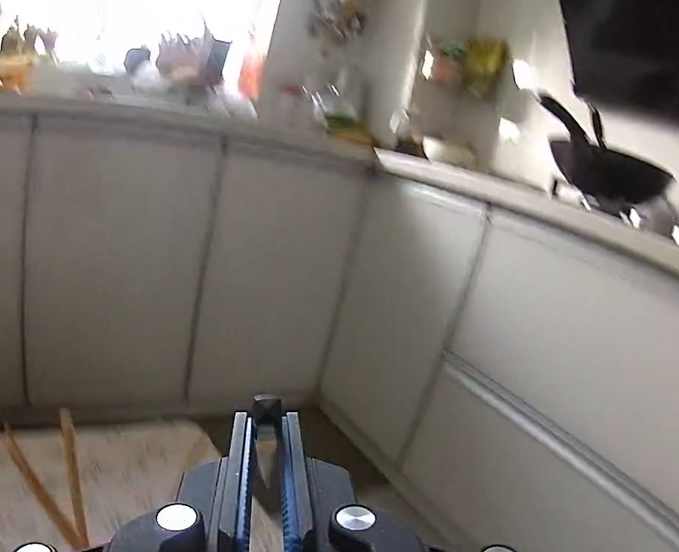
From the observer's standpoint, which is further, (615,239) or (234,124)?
(234,124)

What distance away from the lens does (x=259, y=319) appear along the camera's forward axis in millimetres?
1141

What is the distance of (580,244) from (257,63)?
1203mm

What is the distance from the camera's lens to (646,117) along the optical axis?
3.487 feet

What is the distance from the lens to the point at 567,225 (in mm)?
739

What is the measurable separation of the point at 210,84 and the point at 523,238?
1.025m

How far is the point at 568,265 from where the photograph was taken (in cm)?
74.9

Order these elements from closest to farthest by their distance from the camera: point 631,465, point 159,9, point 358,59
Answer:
point 631,465 < point 159,9 < point 358,59

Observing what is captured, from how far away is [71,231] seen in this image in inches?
31.72

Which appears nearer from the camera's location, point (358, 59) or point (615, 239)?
point (615, 239)

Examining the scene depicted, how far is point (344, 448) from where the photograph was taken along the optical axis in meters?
1.217

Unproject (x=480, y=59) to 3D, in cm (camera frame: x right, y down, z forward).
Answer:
(51.7, -76.4, 146.9)

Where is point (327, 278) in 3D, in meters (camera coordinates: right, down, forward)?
(-0.031, 0.007, 1.219)

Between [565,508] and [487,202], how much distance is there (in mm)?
601

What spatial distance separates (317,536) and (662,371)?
0.737 meters

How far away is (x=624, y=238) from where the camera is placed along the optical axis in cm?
64.3

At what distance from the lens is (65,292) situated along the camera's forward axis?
83.2cm

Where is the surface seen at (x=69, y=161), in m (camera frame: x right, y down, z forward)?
(-0.504, -0.231, 0.759)

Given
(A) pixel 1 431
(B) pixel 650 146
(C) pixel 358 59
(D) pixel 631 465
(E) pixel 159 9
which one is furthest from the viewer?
(C) pixel 358 59

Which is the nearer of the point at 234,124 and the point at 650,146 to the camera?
the point at 234,124

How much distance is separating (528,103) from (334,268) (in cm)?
88.4

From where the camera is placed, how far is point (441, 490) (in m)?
0.935

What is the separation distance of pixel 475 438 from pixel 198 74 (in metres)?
1.235
